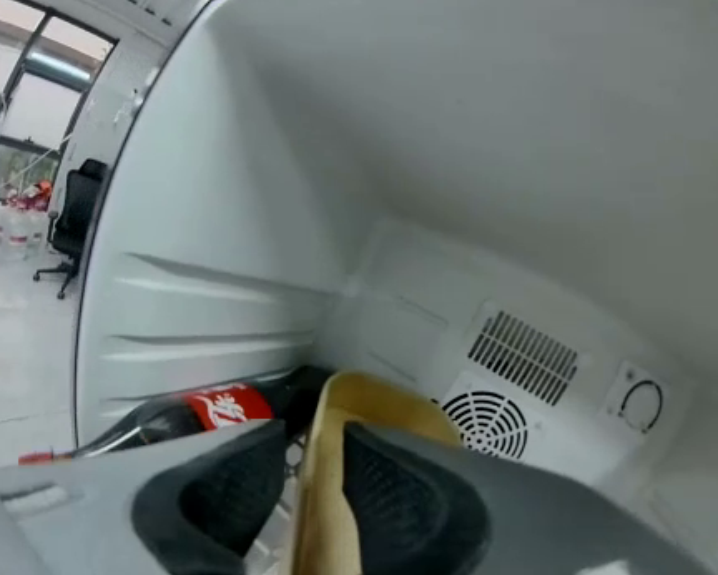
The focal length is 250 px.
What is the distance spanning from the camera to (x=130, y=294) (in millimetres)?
81

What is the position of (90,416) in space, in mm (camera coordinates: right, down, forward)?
(-138, 69, 76)

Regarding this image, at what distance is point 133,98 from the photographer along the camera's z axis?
1533 mm

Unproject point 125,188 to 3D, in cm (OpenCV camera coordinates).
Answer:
(-8.5, -3.9, 6.6)

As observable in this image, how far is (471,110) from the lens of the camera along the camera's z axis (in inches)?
3.07

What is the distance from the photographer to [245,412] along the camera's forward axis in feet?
0.398

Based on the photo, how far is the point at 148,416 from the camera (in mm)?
85

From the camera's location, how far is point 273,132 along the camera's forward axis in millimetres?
109

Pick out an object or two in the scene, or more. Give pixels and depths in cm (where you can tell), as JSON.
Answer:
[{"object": "bottle", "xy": [213, 409], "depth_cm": 10.8}, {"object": "container", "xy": [321, 549]}, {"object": "fridge", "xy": [245, 175], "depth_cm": 10.8}]

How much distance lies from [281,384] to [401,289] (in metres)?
0.134

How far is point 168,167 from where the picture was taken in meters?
0.076

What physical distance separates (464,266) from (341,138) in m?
0.147

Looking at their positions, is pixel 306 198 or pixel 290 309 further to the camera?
pixel 290 309

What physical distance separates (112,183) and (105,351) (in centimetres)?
7.6

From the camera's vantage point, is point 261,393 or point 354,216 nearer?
point 261,393

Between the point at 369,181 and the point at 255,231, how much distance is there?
100 millimetres

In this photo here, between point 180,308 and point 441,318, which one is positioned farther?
point 441,318

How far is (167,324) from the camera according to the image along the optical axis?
10.3 cm
